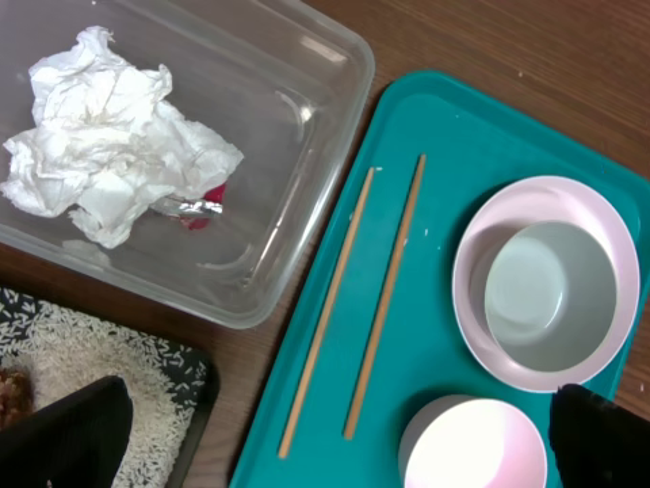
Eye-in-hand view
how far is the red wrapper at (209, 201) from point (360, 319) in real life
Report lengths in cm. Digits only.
15.2

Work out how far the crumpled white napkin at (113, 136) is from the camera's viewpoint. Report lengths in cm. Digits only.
27.6

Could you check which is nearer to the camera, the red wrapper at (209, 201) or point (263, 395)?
red wrapper at (209, 201)

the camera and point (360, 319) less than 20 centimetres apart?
No

